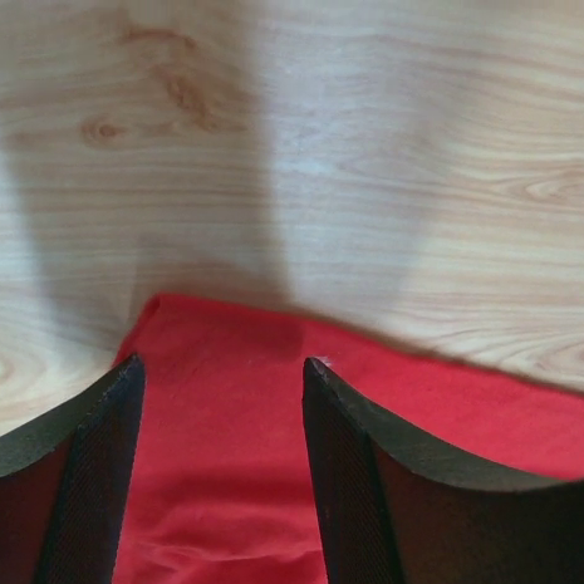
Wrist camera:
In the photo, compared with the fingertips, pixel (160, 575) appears lower.
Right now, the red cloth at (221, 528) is 9.7 cm from the gripper tips.
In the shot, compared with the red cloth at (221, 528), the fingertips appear higher.
